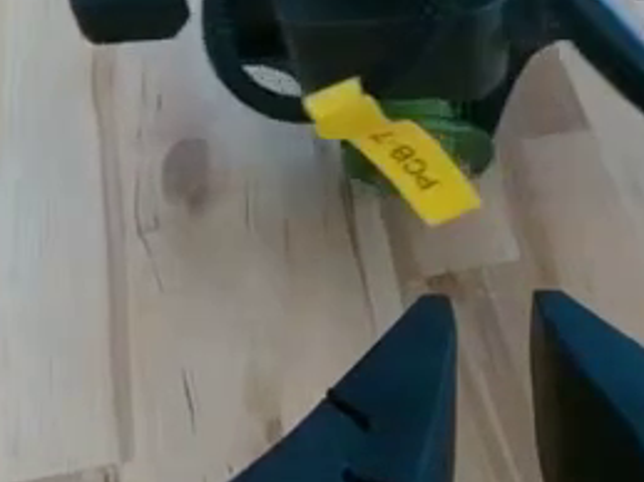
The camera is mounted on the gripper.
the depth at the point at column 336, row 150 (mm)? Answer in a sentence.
The point at column 336, row 150 sits 302mm from the camera.
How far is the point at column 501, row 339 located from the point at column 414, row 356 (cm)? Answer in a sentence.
In the real scene, the point at column 501, row 339 and the point at column 414, row 356 are separated by 18.6cm, point to point.
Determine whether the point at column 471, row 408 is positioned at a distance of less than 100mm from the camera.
No
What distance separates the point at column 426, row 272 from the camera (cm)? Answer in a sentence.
The point at column 426, row 272 is at a depth of 27.5cm.
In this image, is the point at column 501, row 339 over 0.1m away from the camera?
Yes
